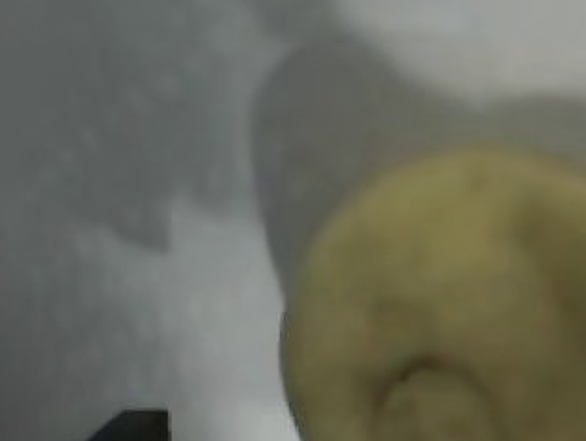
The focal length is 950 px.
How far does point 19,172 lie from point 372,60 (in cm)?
5.7

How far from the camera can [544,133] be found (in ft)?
0.412

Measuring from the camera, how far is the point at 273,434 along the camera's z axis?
15.0 centimetres

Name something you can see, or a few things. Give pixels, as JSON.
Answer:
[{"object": "pastry", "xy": [484, 355]}]

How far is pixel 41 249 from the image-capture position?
151 millimetres

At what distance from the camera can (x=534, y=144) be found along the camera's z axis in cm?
12.6

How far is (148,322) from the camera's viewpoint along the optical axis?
150 millimetres

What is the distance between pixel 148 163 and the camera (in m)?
0.143

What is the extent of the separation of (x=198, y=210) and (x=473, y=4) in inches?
1.95

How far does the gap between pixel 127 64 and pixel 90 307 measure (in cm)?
3.9

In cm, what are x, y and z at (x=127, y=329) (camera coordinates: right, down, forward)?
(-2.5, 1.7, 15.1)

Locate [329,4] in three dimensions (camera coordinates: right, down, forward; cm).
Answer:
(0.5, -2.9, 12.9)

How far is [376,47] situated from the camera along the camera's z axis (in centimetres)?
12.8

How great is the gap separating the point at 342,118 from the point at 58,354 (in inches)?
2.40

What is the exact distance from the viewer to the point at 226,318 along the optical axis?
14.6cm
